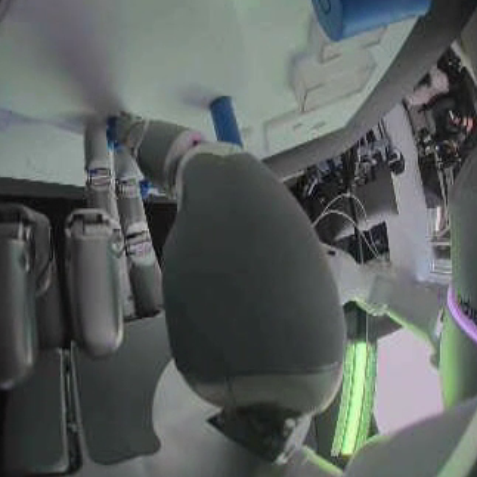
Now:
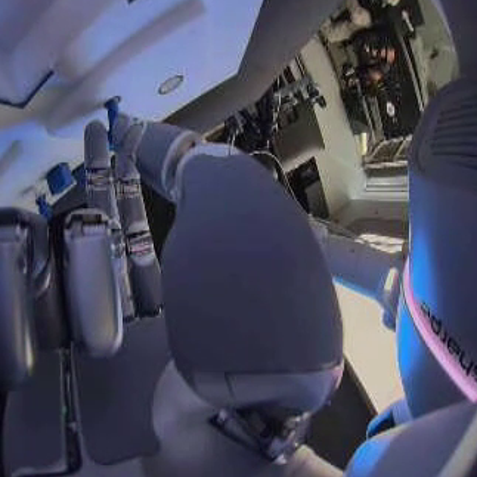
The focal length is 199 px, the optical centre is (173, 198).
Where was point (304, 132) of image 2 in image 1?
[380, 193]
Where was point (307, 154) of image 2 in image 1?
[380, 216]
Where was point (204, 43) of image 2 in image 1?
[340, 107]
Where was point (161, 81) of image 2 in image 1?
[315, 122]
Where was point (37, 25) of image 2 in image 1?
[326, 92]
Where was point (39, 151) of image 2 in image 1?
[250, 137]
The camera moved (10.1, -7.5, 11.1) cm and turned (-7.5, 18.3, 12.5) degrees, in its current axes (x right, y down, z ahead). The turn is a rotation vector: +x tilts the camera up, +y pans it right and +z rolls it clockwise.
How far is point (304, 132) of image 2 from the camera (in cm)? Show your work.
In image 1: (380, 193)
Lens distortion: too large to triangulate
Estimated depth ≈ 132.6 cm
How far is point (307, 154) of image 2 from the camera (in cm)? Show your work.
In image 1: (380, 216)
Lens distortion: too large to triangulate
Estimated depth ≈ 135.6 cm
